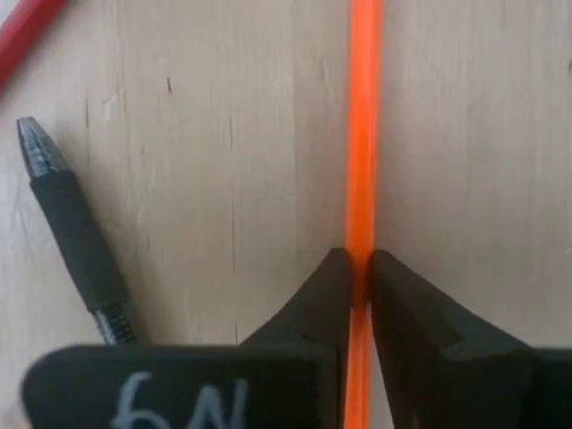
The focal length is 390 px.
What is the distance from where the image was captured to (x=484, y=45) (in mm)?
89

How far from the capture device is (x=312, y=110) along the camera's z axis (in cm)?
9.7

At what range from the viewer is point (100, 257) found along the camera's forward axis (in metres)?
0.104

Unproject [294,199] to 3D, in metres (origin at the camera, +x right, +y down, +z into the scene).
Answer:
(0.003, -0.004, 0.101)

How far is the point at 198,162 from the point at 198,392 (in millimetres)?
74

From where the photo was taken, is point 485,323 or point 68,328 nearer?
point 485,323

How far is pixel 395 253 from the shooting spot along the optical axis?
0.099 metres

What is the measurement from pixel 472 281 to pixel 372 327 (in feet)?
0.095

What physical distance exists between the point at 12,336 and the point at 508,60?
0.504ft

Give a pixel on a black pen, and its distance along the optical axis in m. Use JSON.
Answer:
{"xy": [75, 238], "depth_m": 0.102}

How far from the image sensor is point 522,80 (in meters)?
0.089

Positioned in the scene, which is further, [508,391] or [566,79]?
[566,79]

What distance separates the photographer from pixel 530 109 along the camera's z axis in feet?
0.293

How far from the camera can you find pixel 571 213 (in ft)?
0.301

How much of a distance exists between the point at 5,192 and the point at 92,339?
0.152 feet

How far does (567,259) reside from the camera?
0.094m

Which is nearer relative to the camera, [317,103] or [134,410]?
[134,410]

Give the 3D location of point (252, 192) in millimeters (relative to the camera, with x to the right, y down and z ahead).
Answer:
(-9, -6, 102)
